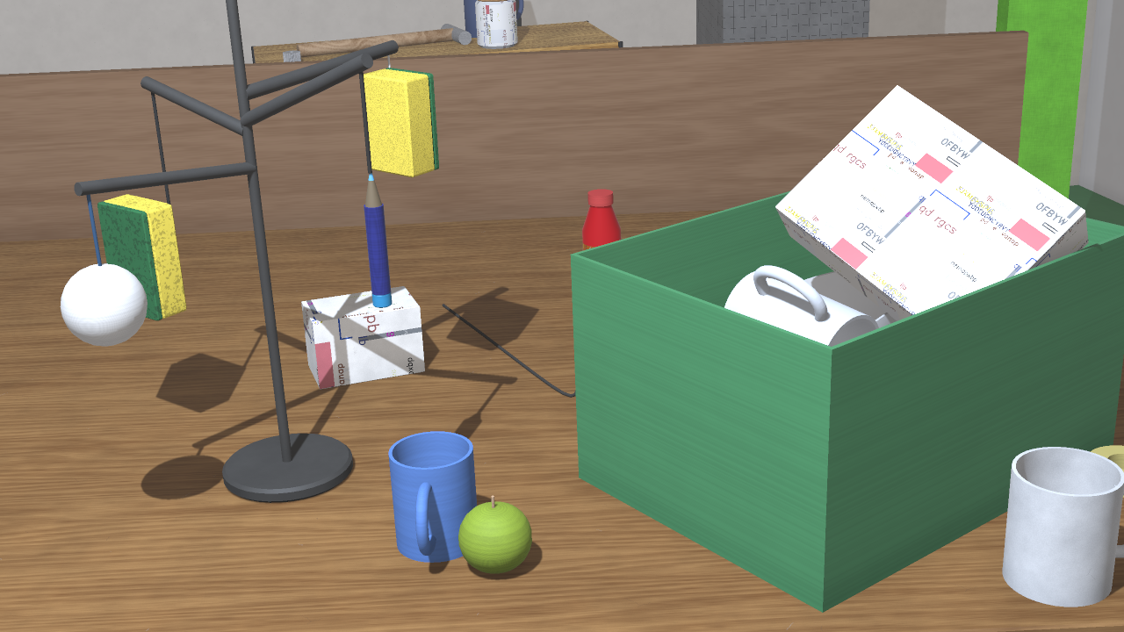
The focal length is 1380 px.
The box at [363, 338] sits 1.50 metres from the camera.
The marker at [377, 247] sits 1.14 metres from the camera.
The ball at [104, 305] sits 1.08 metres from the camera.
The mug at [431, 493] sits 1.13 metres from the camera.
The surface at [486, 113] sits 2.01 metres from the camera.
